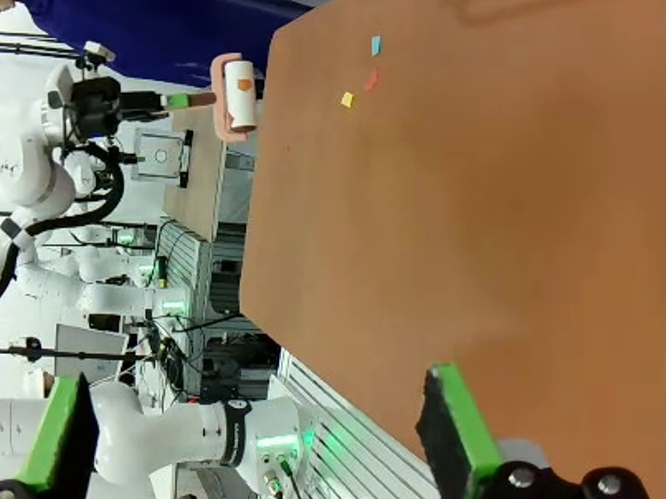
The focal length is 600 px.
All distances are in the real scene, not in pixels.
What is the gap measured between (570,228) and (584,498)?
42.9 centimetres

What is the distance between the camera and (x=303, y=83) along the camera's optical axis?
1111 mm

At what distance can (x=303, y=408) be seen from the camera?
1.015 metres

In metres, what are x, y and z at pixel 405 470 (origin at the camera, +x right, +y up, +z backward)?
(0.098, -0.283, -0.733)

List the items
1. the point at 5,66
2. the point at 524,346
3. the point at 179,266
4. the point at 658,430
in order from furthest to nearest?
the point at 5,66
the point at 179,266
the point at 524,346
the point at 658,430

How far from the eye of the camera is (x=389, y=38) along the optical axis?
0.805 meters

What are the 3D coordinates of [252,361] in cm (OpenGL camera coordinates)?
(-29.2, -41.0, -215.3)

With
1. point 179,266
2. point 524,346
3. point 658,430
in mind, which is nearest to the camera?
point 658,430

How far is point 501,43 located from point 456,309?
285 mm

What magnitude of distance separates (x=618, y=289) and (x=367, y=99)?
1.711ft

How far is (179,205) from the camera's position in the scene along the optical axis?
7.625 ft

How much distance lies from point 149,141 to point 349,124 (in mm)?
1831

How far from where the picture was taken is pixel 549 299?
0.509 metres

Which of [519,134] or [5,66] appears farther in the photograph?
[5,66]

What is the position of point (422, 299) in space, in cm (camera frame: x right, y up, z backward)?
(10.6, -5.9, -69.9)

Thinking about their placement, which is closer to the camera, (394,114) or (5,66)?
(394,114)

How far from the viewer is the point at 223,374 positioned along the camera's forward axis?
2.114 meters

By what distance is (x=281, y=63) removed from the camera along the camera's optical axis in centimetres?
124.5

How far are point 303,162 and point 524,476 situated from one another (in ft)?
3.295

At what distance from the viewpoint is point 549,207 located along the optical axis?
518mm

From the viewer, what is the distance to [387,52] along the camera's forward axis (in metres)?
0.808

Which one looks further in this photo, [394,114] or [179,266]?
[179,266]

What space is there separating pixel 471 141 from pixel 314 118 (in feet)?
1.575
